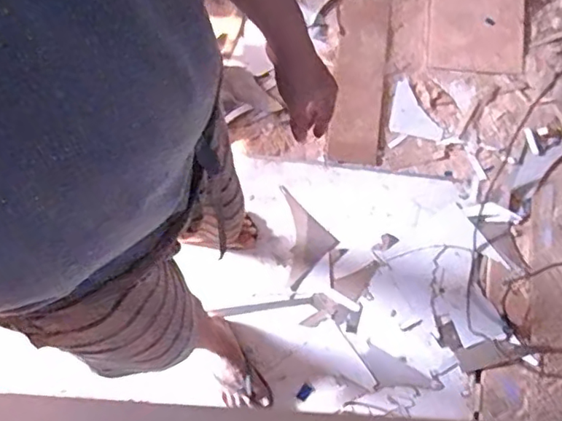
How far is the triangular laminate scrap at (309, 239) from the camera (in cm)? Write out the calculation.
Endpoints: (284, 186), (293, 292)
Actual size ≈ 27.6 cm
Size in pixels = sqrt((293 - 284)^2 + (292 - 186)^2) = 106 px
Focal length ≈ 560 px
Distance from the camera = focal length * actual size / size in pixels = 560 * 27.6 / 106 = 145.8 cm
